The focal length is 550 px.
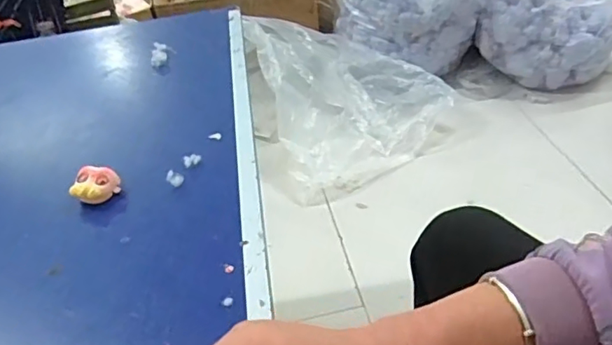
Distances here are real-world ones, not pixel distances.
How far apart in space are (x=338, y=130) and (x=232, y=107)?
0.782m

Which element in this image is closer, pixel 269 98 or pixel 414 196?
pixel 414 196

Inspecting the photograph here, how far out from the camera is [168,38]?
814 millimetres

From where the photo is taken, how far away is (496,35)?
5.035 feet

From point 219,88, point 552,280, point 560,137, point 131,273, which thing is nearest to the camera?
point 552,280

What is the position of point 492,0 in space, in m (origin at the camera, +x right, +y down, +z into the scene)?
(0.505, -0.465, 1.500)

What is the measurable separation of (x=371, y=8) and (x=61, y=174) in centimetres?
113.7

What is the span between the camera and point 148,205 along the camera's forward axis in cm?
54.7

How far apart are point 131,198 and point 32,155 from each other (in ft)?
0.542

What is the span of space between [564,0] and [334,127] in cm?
71.7

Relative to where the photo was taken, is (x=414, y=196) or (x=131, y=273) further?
(x=414, y=196)

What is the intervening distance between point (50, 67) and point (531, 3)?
121.6cm

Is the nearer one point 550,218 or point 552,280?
point 552,280

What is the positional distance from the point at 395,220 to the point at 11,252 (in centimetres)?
85.7

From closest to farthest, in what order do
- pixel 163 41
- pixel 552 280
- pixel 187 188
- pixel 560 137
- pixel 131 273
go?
1. pixel 552 280
2. pixel 131 273
3. pixel 187 188
4. pixel 163 41
5. pixel 560 137

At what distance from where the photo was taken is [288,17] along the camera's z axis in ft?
5.155

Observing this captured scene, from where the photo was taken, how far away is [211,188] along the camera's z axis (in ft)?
1.809

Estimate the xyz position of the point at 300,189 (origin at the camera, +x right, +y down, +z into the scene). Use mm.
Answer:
(-12, 41, 1309)

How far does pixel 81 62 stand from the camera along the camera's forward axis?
2.638 ft

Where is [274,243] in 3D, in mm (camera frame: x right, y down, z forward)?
(-69, 153, 1195)

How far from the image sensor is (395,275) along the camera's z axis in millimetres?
1126

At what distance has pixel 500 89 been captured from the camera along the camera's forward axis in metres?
1.575

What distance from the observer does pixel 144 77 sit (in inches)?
29.38
